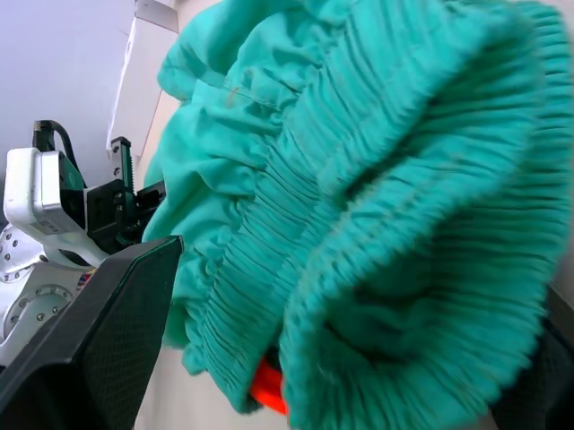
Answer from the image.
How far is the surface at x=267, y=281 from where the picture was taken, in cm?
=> 9.4 cm
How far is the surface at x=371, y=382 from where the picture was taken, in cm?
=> 6.9 cm
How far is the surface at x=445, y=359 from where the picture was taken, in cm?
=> 6.5 cm
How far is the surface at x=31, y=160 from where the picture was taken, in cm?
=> 17.8 cm
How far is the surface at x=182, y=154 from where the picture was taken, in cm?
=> 12.2 cm
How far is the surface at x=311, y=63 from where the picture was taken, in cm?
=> 9.0 cm
